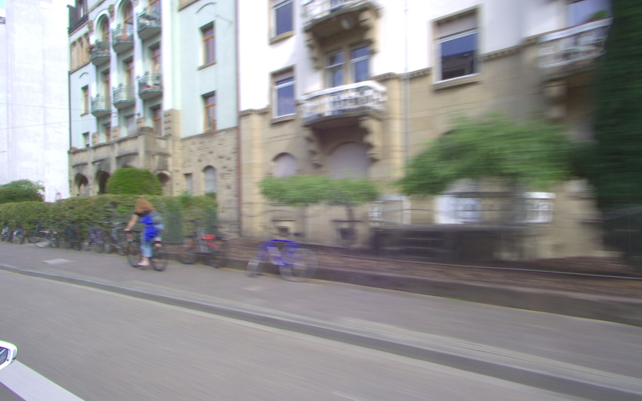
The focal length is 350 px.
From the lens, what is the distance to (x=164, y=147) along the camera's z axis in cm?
1924

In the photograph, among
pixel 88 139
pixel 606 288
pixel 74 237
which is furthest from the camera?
pixel 88 139

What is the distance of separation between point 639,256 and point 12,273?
507 inches

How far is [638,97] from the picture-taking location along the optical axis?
4.44m

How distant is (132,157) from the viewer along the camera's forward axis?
18833 millimetres

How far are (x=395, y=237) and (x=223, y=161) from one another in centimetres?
1163

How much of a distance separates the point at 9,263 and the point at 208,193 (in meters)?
6.97

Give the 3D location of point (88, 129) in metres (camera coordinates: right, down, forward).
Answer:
(-17.80, -5.19, 26.93)

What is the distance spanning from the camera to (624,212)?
4.93 m

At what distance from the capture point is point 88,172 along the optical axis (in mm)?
22198

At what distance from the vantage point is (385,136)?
1217cm

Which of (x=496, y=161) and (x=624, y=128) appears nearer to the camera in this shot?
(x=624, y=128)

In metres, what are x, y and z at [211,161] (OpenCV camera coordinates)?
(-5.73, -1.98, 18.27)

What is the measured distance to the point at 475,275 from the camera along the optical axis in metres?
5.82

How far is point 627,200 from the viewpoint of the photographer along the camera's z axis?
4.54m

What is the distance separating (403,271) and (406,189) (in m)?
1.56

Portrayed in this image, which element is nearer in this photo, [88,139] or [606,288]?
[606,288]

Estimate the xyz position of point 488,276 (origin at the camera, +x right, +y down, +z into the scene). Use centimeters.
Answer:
(277, 121, 570)

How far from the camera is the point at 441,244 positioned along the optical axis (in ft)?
26.3

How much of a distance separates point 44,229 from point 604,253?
72.4 ft

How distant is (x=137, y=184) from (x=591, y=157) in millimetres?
14284

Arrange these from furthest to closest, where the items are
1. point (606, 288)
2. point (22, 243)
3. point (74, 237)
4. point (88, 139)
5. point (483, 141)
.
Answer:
point (88, 139) > point (22, 243) > point (74, 237) > point (483, 141) > point (606, 288)

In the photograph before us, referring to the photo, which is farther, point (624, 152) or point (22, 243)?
point (22, 243)
